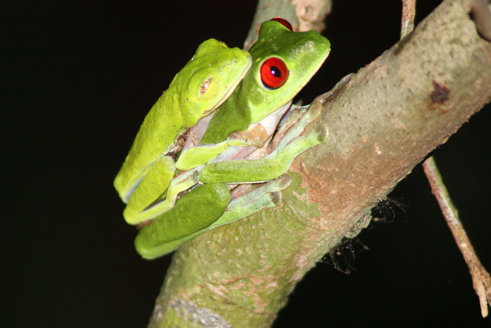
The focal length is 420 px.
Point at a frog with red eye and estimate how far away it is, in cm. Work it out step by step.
Pixel: (245, 139)
Edge pixels: (152, 257), (315, 31)
Size in pixels = √((315 − 152)² + (257 − 31)²) = 279 px
Actual size ≈ 6.1 cm
Distance from the camera = focal length × actual size ÷ size in pixels = 420 × 6.1 ÷ 279 = 9.2 cm
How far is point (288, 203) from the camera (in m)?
0.078
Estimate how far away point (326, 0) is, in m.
0.119
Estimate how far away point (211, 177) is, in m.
0.094
